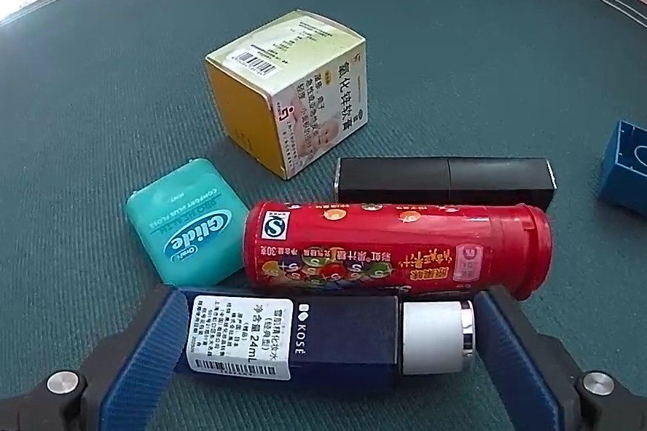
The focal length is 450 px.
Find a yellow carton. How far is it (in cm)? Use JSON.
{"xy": [291, 82], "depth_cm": 15.6}
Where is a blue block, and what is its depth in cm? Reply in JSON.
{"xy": [639, 171], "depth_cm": 14.9}
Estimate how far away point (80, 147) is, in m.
0.210
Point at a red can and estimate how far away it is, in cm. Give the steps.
Location: (416, 250)
Opposite edges: (395, 289), (399, 204)
Span in the image = √((399 − 395)² + (289 − 204)²) = 85 px
Real span ≈ 2.4 cm
Distance = focal length × real span ÷ span in the image = 450 × 2.4 ÷ 85 = 12.7 cm
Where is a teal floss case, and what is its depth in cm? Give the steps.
Location: (186, 217)
Opposite edges: (147, 253), (241, 201)
Span in the image = √((241 − 147)² + (253 − 201)²) = 107 px
Real span ≈ 3.8 cm
Distance = focal length × real span ÷ span in the image = 450 × 3.8 ÷ 107 = 16.0 cm
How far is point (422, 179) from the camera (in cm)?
15.6
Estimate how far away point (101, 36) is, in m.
0.294
